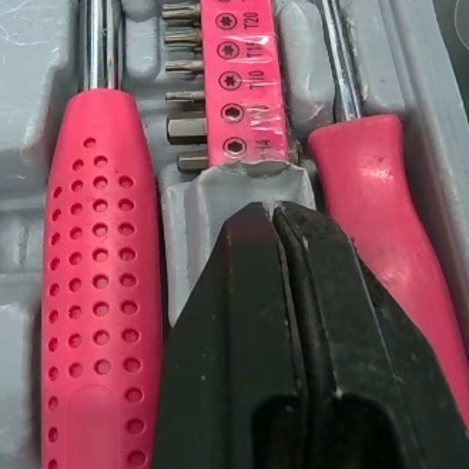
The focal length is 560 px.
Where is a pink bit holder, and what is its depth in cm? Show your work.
Position in the image: (231, 63)
Opposite edges: (205, 75), (280, 69)
Size in pixels = √((280 - 205)² + (75 - 69)²) = 75 px
True size ≈ 1.6 cm
Distance = focal length · true size / size in pixels = 560 · 1.6 / 75 = 11.9 cm
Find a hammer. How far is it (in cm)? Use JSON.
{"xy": [100, 180], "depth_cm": 10.5}
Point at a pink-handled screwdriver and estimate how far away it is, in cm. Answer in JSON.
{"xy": [372, 166], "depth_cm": 10.4}
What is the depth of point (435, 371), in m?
0.06
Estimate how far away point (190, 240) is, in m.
0.10
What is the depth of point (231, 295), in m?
0.07
